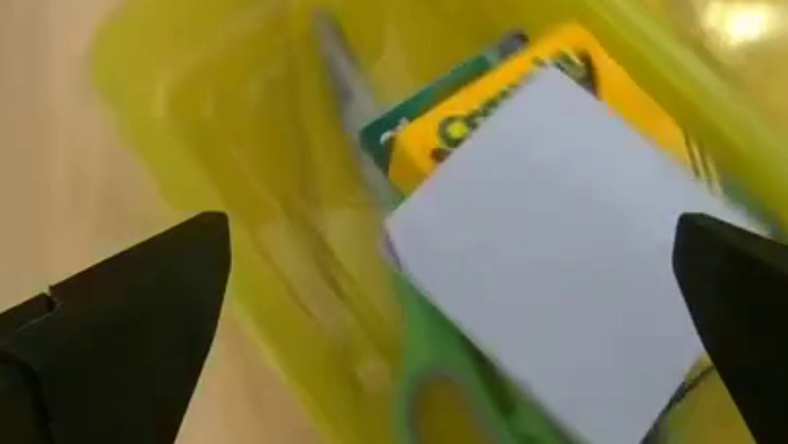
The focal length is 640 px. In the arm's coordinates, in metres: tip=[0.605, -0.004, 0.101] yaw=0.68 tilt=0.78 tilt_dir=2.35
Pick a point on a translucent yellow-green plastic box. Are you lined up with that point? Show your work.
Translucent yellow-green plastic box: at (230, 67)
Spot straight below the gripper: (459, 291)
Error right in the image ≈ -0.080 m
Error up in the image ≈ 0.087 m
Image right, in the arm's axes = (cos(yaw), sin(yaw)) = (cos(0.68), sin(0.68)) = (0.778, 0.629)
Image up, in the arm's axes = (-sin(yaw), cos(yaw)) = (-0.629, 0.778)
Move = error right × image right + error up × image up = -0.080 × (0.778, 0.629) + 0.087 × (-0.629, 0.778) = (-0.117, 0.017) m
New position = tip + move = (0.605, -0.004) + (-0.117, 0.017) = (0.488, 0.013) m
Length of the move = √((-0.117)² + 0.017²) = 0.118 m
Lined up (within 0.02 m)? 0.118 ≥ 0.02, so no
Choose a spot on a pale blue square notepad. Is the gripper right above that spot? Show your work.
Pale blue square notepad: at (563, 252)
Spot straight below the gripper: (459, 291)
Error right in the image ≈ 0.026 m
Error up in the image ≈ 0.008 m
Image right, in the arm's axes = (cos(yaw), sin(yaw)) = (cos(0.68), sin(0.68)) = (0.778, 0.629)
Image up, in the arm's axes = (-sin(yaw), cos(yaw)) = (-0.629, 0.778)
Move = error right × image right + error up × image up = 0.026 × (0.778, 0.629) + 0.008 × (-0.629, 0.778) = (0.015, 0.023) m
New position = tip + move = (0.605, -0.004) + (0.015, 0.023) = (0.620, 0.019) m
Length of the move = √(0.015² + 0.023²) = 0.027 m
Lined up (within 0.02 m)? 0.027 ≥ 0.02, so no
